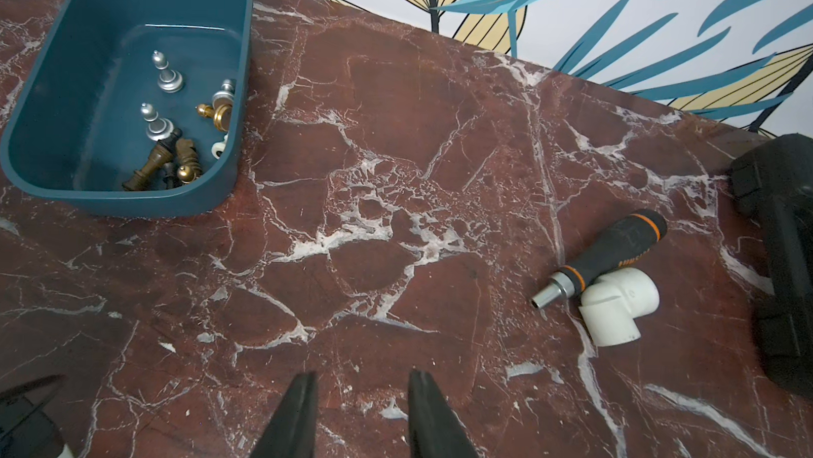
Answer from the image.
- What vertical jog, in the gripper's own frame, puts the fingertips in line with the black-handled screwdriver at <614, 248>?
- 9.2 cm down
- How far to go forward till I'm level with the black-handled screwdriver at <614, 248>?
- 19.7 cm
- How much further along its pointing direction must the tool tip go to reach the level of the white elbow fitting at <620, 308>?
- 15.3 cm
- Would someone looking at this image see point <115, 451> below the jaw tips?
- yes
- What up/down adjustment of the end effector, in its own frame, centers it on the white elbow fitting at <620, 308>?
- 11.6 cm down
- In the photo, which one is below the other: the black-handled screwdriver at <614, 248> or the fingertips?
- the fingertips
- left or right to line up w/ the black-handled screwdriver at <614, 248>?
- right
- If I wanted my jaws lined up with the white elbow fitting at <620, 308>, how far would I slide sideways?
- 21.4 cm to the right
